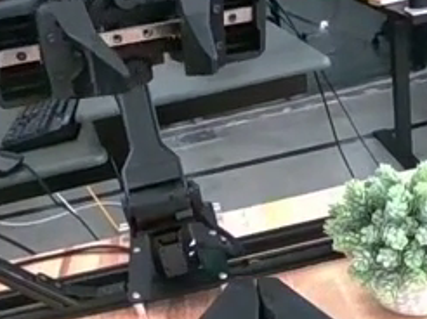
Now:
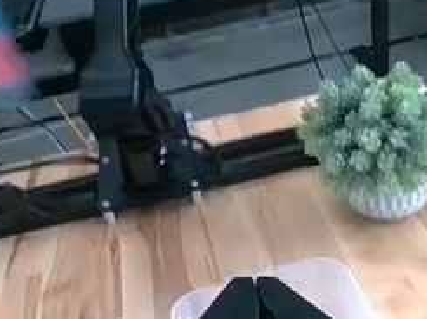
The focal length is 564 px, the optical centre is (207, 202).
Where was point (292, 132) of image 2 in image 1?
[319, 225]
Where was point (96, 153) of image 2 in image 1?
[127, 243]
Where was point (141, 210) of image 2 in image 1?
[170, 302]
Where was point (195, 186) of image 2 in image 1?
[224, 278]
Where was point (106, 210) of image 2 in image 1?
[136, 302]
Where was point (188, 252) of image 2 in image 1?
out of view
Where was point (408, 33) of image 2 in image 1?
out of view
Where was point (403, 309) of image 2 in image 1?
out of view
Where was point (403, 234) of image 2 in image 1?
out of view
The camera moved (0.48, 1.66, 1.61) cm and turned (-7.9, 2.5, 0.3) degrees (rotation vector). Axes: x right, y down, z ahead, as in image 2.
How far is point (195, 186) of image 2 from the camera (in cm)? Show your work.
In image 1: (224, 278)
Lens distortion: small
Corrected for the turn = (224, 278) rotated by (7.9, -2.5, -0.3) degrees = (199, 200)
Parallax in y = 200 − 186 = 14 px
Pixels from centre = 200 − 202 = -2 px
Depth = (focal length × move down − pixels from centre × move ahead) / parallax = (564 × 1.66 − (-2) × 1.61) / 14 = (936.24 − (-3.22)) / 14 = 939.46 / 14 = 67.1 cm
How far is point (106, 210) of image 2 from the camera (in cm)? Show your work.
In image 1: (136, 302)
Lens distortion: small
Corrected for the turn = (136, 302) rotated by (7.9, -2.5, -0.3) degrees = (112, 224)
Parallax in y = 224 − 210 = 14 px
Pixels from centre = 224 − 202 = 22 px
Depth = (focal length × move down − pixels from centre × move ahead) / parallax = (564 × 1.66 − 22 × 1.61) / 14 = (936.24 − 35.42) / 14 = 900.82 / 14 = 64.3 cm
